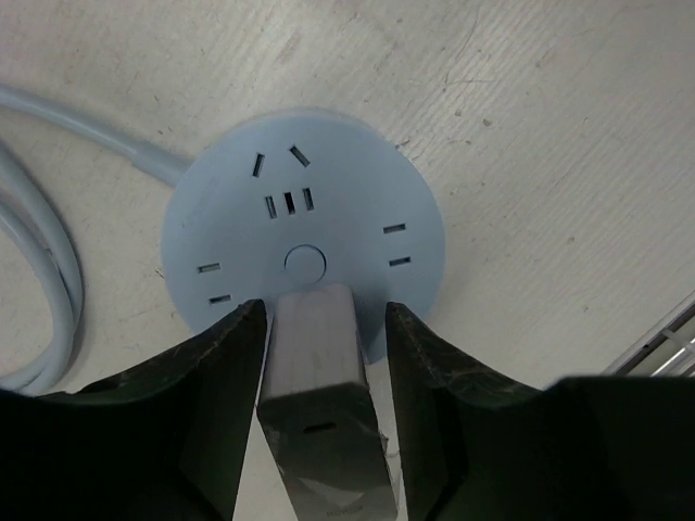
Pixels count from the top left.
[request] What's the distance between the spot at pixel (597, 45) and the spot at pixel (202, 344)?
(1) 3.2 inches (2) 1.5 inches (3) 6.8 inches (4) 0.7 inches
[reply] 3
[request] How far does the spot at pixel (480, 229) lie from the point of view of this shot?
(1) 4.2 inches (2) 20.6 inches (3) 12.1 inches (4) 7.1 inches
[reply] 4
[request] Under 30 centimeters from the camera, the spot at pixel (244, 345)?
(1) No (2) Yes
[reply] 2
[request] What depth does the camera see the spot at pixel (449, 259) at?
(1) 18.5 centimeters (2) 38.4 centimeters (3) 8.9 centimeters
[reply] 1
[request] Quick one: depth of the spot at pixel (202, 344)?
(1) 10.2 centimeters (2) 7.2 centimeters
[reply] 1
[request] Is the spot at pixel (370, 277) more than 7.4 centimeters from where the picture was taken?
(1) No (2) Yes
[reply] 2
